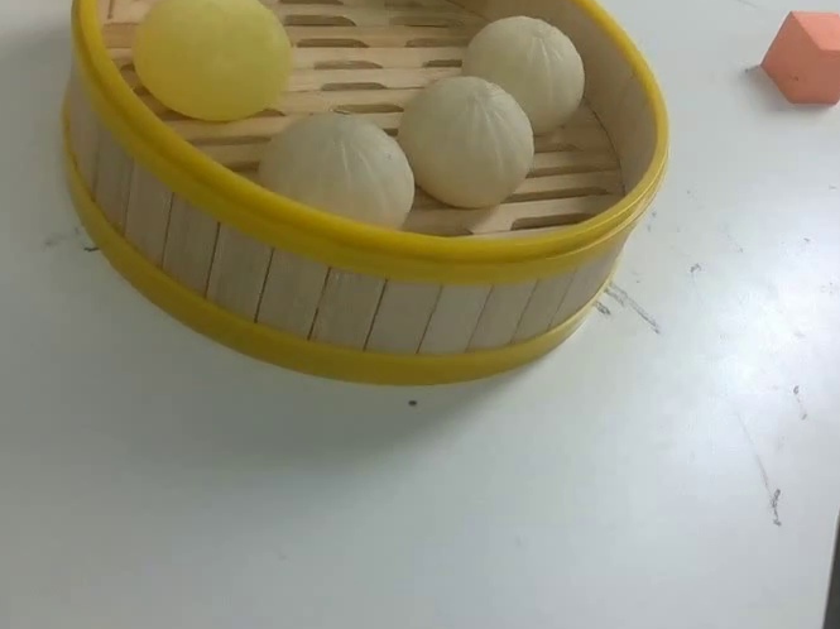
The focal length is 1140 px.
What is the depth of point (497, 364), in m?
0.411
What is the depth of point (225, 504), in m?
0.344
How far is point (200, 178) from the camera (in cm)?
34.7
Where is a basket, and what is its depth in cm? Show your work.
Location: (428, 303)
Opposite edges: (74, 0), (612, 266)
Size in pixels = sqrt((612 - 74)^2 + (266 - 0)^2) = 600 px
Physical size ≈ 20.3 cm
Depth = focal length * physical size / size in pixels = 1140 * 20.3 / 600 = 38.6 cm
